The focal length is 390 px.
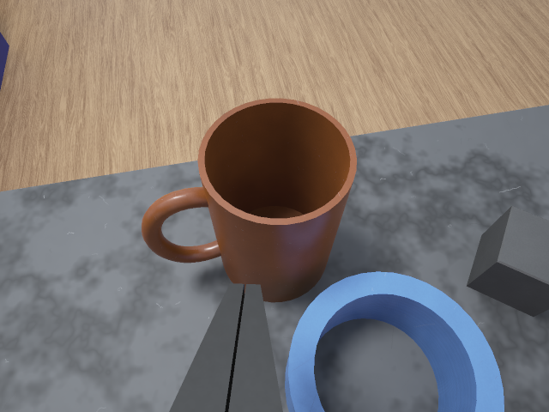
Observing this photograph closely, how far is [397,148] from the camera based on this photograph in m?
0.32

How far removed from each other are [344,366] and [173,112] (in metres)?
1.38

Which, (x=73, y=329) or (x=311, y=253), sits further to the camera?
(x=73, y=329)

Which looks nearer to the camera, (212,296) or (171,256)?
(171,256)

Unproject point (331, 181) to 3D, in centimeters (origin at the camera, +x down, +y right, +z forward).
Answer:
(-1.4, 3.2, 22.0)

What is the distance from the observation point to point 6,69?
157.7 centimetres

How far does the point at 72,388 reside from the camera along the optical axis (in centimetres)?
22.5

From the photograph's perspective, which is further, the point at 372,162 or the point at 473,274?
the point at 372,162

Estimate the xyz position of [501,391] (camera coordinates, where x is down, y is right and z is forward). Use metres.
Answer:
(0.086, 0.105, 0.183)

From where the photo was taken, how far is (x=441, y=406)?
21.8 cm

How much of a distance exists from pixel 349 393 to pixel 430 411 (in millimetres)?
45

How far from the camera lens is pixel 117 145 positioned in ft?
4.54

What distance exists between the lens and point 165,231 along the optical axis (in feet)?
0.91

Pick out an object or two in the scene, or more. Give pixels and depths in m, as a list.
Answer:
- cube (514, 262): 0.222 m
- mug (267, 181): 0.257 m

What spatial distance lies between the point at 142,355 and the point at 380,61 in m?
1.64

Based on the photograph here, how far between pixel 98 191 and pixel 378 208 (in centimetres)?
20.8

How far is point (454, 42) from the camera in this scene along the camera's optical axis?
5.560 feet

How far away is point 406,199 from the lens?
293 mm
